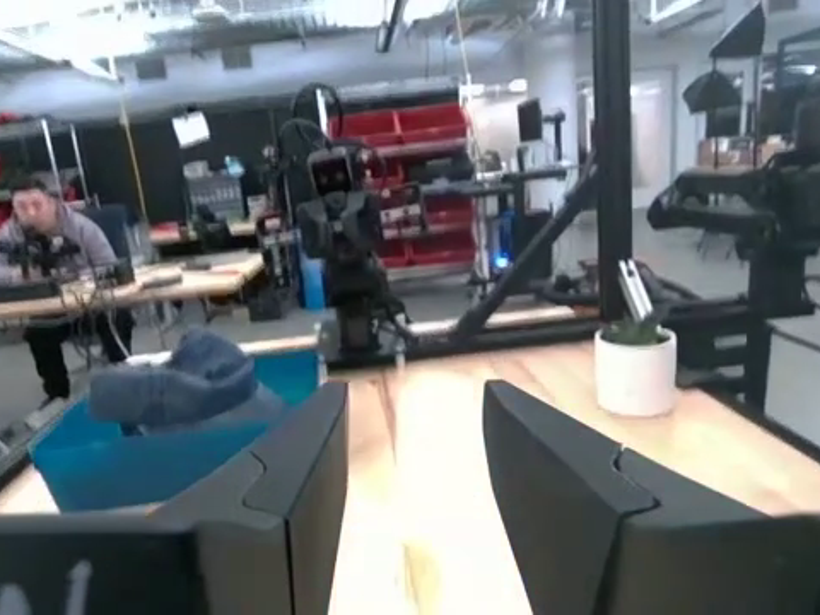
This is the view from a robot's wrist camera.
Relative to the gripper, how far over to the left or right is the blue bin at (142, 453)? -> Left 209 mm
Please report the distance between the lens and the blue bin at (142, 453). -> 481 mm
How much up-down offset separates the blue bin at (142, 453) from the TCP's approach line in the tool frame? -> Down 224 mm
